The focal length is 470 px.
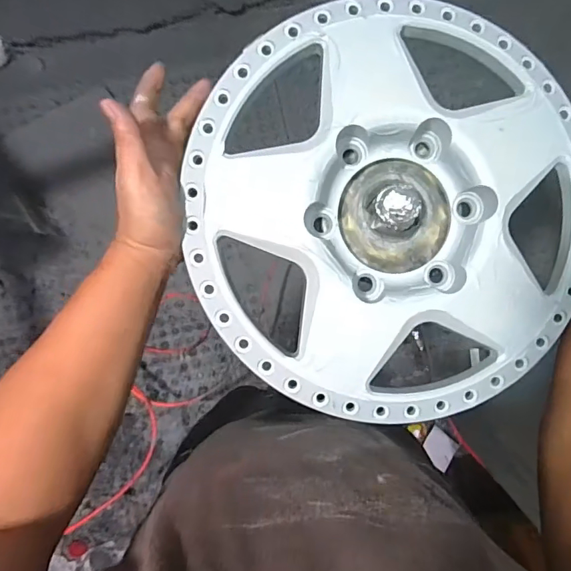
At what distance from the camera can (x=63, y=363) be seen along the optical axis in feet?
1.237

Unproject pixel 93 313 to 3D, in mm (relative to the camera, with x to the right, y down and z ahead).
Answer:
(-141, 22, 390)

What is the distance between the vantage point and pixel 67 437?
36.7 cm

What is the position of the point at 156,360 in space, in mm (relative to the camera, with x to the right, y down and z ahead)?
(-347, 217, 1416)

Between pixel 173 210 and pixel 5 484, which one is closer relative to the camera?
pixel 5 484

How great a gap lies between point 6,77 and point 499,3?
1447mm

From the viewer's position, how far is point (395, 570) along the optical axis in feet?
0.773

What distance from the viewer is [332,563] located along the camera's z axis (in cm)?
25.0

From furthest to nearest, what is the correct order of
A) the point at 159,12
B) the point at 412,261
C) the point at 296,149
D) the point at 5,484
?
1. the point at 159,12
2. the point at 412,261
3. the point at 296,149
4. the point at 5,484

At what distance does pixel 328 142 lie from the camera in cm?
39.8

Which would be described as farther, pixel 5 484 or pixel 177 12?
pixel 177 12

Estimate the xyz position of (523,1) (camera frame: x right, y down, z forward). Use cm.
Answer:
(74.8, -87.6, 137.3)

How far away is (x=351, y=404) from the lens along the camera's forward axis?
1.389ft

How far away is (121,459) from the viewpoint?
144.1cm

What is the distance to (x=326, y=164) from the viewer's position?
0.400 m

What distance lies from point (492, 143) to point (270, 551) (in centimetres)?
35.7

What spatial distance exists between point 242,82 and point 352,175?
0.401 ft

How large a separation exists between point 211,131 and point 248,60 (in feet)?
0.224

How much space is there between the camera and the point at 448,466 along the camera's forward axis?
1361mm

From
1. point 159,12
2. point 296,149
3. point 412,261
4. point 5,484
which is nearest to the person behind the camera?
point 5,484

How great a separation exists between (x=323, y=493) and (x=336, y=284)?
17.0 cm

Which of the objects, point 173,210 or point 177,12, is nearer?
point 173,210

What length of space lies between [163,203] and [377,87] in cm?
20.5
